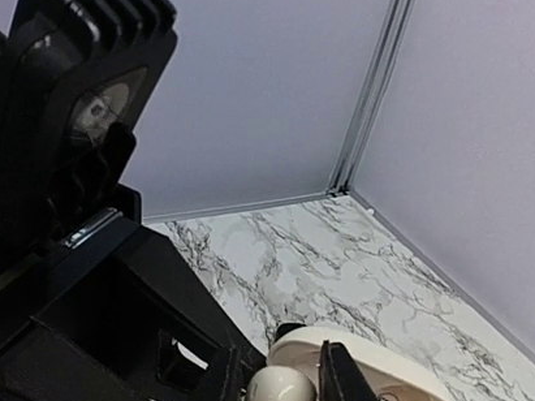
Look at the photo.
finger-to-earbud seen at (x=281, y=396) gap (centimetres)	1.2
